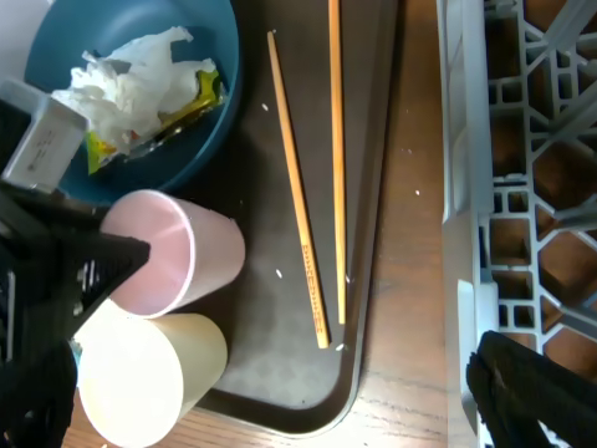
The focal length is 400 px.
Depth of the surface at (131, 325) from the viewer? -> 241mm
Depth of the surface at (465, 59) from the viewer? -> 179mm
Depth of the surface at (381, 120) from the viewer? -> 282mm
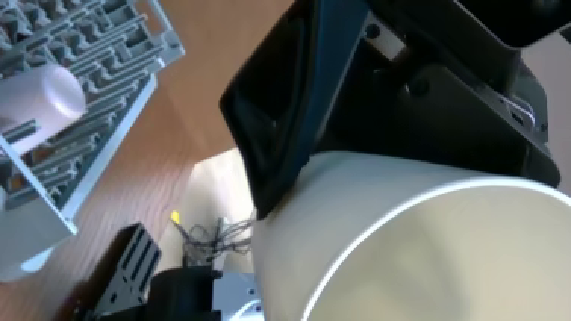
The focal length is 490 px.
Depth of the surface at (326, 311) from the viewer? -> 145mm
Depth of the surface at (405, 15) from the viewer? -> 179mm
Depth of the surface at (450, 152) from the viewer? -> 180mm
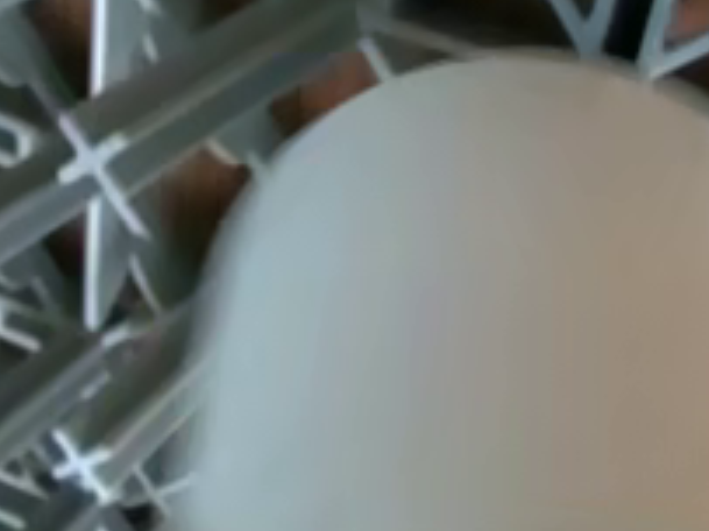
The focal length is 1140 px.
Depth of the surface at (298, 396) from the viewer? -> 93mm
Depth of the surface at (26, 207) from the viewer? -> 228mm
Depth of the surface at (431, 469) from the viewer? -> 85mm
